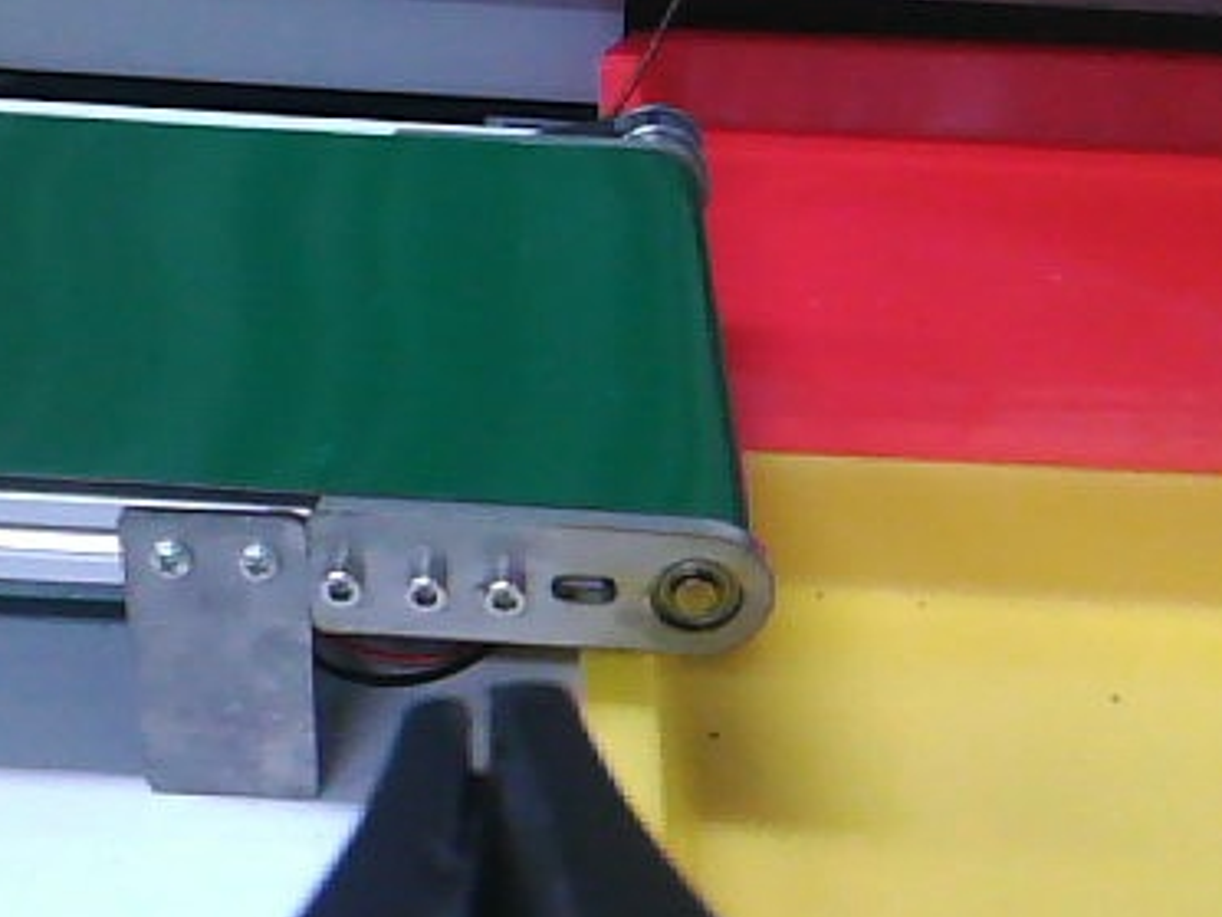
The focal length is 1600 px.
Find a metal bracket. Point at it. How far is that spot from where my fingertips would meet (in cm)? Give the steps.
Where the fingertips would meet: pixel (504, 820), depth ≈ 11.7 cm
Metal bracket: pixel (215, 580), depth ≈ 29.1 cm
Forward = object depth - fingertip depth = 29.1 - 11.7 = 17.4 cm
Right of the fingertips ≈ -5.1 cm
Down from the fingertips ≈ 0.4 cm
Distance = √(forward² + right² + down²) = √(17.4² + (-5.1)² + 0.4²) = 18.1 cm
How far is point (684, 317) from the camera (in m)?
0.338
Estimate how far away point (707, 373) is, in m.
0.321
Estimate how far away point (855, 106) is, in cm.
55.9
